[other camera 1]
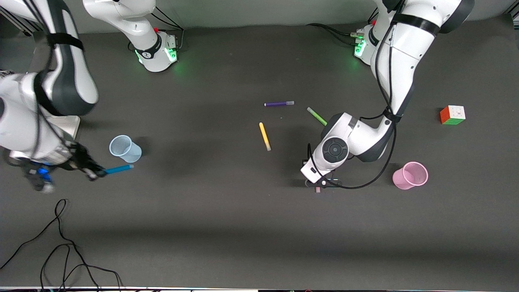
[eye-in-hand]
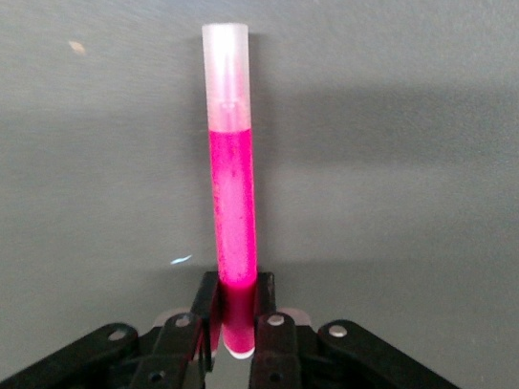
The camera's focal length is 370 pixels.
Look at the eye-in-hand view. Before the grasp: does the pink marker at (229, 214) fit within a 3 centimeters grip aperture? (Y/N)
Y
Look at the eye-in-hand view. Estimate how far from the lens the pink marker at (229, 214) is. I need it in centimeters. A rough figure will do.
13
